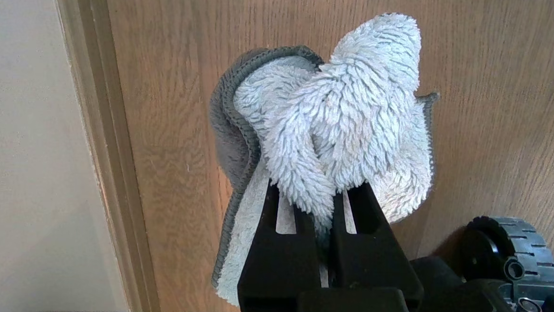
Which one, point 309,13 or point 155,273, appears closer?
point 309,13

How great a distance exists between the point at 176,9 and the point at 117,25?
81mm

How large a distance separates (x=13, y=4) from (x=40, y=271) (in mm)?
276

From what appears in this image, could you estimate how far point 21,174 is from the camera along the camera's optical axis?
312 mm

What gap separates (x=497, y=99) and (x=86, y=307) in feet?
2.160

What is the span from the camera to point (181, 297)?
63.4 centimetres

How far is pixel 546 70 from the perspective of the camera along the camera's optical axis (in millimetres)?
414

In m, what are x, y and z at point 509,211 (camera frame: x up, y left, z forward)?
(-0.094, -0.394, 0.511)

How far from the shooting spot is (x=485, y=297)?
1.099 feet

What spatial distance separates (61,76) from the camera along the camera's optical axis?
0.348 meters

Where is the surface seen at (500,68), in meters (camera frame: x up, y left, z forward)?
(0.121, -0.308, 0.415)

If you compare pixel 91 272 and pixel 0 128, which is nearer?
pixel 0 128

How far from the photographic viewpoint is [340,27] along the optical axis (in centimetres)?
40.4

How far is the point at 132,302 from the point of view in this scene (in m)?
0.557

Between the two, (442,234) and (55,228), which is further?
(442,234)

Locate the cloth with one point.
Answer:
(333, 122)

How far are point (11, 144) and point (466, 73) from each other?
53.6 centimetres

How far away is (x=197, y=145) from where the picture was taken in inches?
18.80
